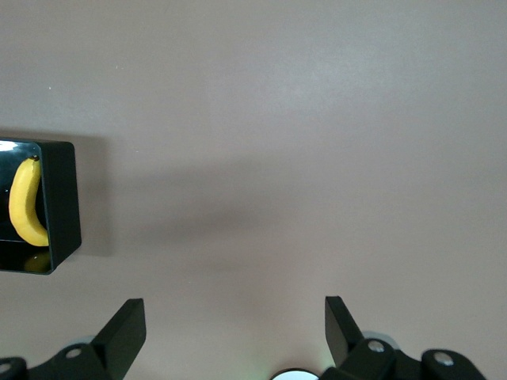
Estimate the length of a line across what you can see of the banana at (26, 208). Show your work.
Actual size ≈ 15.1 cm
Opposite edges: (22, 163), (30, 243)
Size in pixels = sqrt((30 - 22)^2 + (243 - 163)^2) = 80 px
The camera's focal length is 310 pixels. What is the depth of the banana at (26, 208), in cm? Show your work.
Depth = focal length * actual size / size in pixels = 310 * 15.1 / 80 = 58.5 cm
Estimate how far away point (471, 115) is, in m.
0.54
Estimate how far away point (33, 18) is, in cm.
54.6
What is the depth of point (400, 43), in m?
0.52
